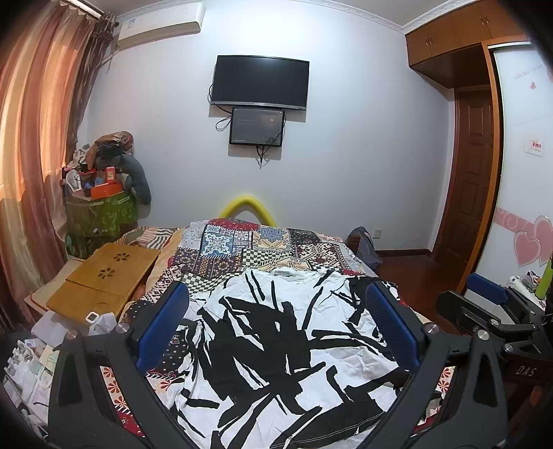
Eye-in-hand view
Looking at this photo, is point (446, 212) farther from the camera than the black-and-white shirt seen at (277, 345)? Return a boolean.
True
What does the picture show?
A gripper reaches toward a black-and-white cloth item spread on a patchwork-covered bed, in a room with curtains, a wall-mounted screen and a wooden door.
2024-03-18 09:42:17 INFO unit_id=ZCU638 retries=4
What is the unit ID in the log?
The unit ID is ZCU638.
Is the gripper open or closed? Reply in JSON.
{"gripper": "open"}
